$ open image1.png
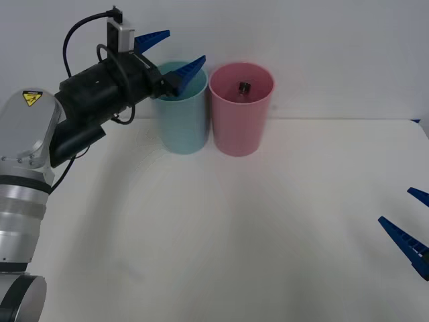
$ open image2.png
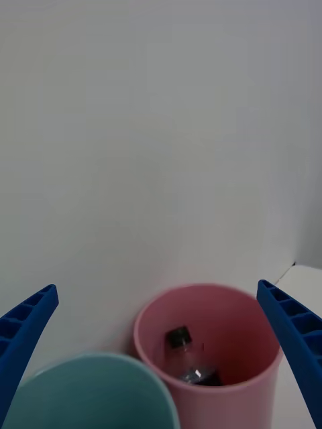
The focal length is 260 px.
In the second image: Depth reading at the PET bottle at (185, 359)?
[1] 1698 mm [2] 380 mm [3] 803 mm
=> 2
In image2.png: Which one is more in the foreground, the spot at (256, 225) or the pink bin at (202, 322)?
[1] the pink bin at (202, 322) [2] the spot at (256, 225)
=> 1
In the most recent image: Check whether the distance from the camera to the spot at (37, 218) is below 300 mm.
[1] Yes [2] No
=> 1
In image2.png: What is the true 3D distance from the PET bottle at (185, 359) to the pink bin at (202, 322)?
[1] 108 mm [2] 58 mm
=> 2
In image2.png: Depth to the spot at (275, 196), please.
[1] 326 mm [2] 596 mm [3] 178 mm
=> 2
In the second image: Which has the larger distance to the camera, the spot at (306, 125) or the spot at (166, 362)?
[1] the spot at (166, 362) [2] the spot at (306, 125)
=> 2
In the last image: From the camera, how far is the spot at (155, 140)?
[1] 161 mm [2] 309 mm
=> 2
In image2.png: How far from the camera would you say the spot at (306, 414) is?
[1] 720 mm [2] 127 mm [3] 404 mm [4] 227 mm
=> 3
